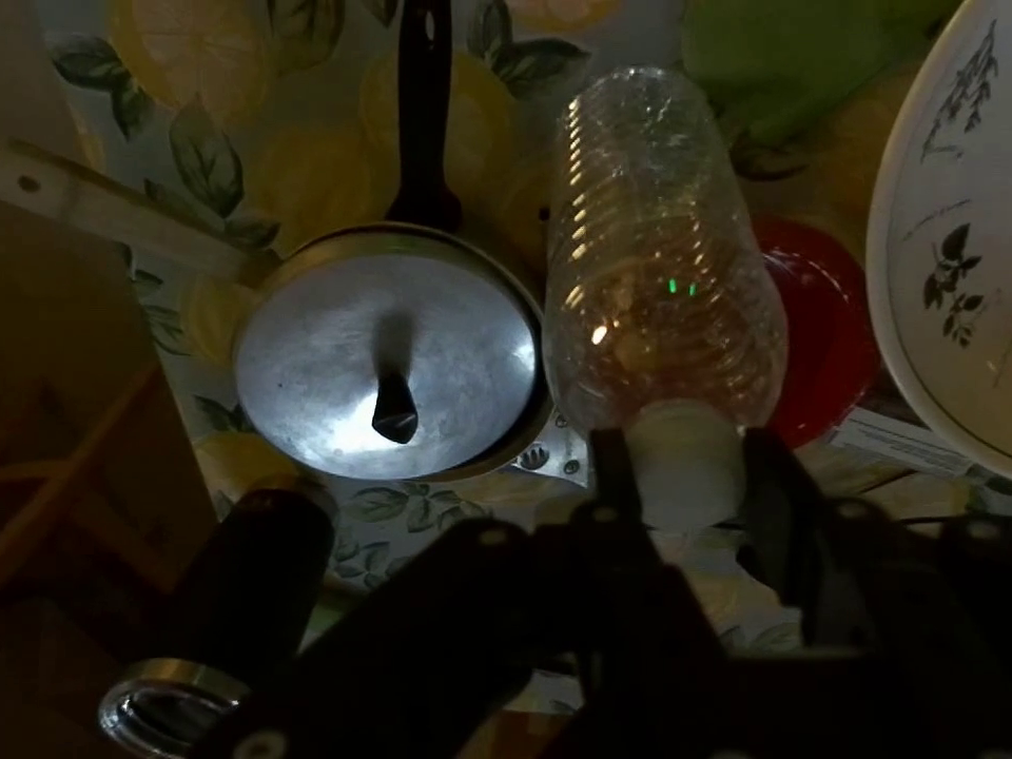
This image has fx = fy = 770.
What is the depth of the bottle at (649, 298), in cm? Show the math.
Physical size ≈ 6.0 cm
Edges: (546, 298), (779, 298)
Size in the image = 779 - 546 = 233 px
Depth = focal length · physical size / size in the image = 770 · 6.0 / 233 = 19.8 cm
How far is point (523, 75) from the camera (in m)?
0.364
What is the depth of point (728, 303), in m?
0.185
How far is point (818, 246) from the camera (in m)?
0.353
